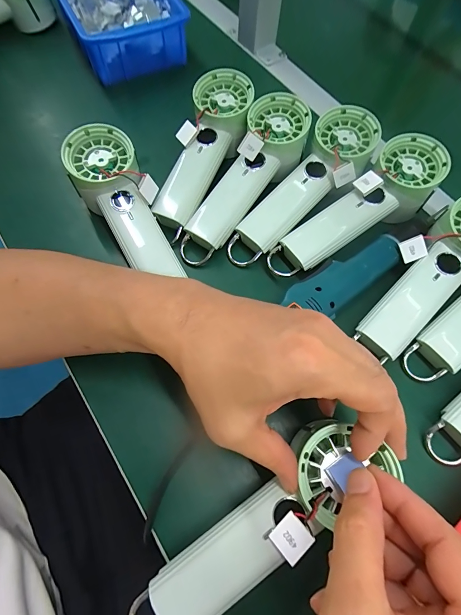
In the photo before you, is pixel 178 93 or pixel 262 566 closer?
pixel 262 566

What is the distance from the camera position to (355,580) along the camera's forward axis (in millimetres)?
137

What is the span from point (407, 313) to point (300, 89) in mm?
422

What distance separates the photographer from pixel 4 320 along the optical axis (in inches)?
8.49

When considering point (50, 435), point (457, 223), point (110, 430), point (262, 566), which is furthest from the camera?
point (50, 435)

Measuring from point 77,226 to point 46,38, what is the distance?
0.341 meters

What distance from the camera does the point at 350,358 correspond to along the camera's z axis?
0.165 meters

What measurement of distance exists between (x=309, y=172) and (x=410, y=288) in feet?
0.487

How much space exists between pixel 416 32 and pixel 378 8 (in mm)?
426

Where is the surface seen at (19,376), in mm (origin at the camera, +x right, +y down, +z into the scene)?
(-683, 223, 1037)

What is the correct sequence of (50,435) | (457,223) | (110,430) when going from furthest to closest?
(50,435) > (457,223) > (110,430)

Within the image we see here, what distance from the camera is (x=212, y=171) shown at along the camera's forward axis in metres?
0.329

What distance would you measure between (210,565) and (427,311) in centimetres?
25.3

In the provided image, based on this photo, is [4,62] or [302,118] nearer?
[302,118]

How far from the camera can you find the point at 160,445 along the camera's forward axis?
0.852 ft

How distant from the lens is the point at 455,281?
0.920 ft

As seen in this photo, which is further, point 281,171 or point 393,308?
point 281,171

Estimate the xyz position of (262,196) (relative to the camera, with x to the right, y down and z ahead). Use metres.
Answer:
(0.032, -0.113, 0.326)

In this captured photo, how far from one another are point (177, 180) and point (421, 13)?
2.313 ft

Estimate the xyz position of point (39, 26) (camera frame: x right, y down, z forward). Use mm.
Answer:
(-264, -388, 442)

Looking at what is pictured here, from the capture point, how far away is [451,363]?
0.266m

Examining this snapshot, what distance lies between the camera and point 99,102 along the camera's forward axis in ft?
1.984

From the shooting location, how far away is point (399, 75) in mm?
722
